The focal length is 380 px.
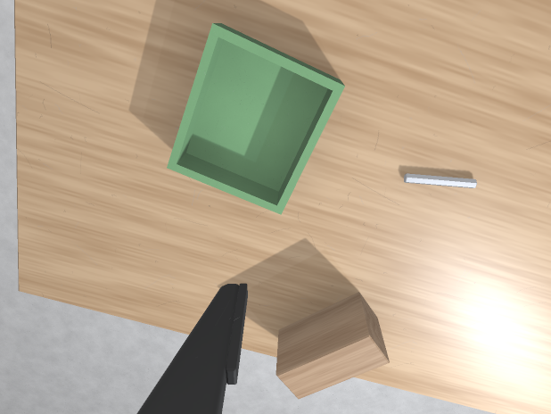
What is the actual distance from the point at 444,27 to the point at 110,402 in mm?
1832

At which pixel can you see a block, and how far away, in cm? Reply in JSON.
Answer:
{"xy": [330, 347], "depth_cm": 31.0}

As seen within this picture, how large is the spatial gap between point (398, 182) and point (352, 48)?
10.7 cm

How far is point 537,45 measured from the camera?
0.817 ft

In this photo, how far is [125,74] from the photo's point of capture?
0.271 metres

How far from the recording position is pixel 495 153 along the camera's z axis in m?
0.282

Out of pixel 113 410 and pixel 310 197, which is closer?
pixel 310 197

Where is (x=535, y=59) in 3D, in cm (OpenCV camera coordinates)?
(17.5, -9.9, 25.3)

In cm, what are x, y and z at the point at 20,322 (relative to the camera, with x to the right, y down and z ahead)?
(-95.3, 43.2, 141.3)

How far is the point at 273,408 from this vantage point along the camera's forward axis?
61.12 inches

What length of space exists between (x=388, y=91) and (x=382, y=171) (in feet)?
0.198

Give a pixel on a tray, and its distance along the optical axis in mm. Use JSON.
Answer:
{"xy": [251, 119], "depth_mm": 278}

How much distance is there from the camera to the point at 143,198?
0.315 meters

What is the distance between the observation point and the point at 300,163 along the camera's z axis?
0.864ft

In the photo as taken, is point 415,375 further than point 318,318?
Yes

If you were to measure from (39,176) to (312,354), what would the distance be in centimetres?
27.0

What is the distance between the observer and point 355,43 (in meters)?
0.254

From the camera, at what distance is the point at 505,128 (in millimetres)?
274
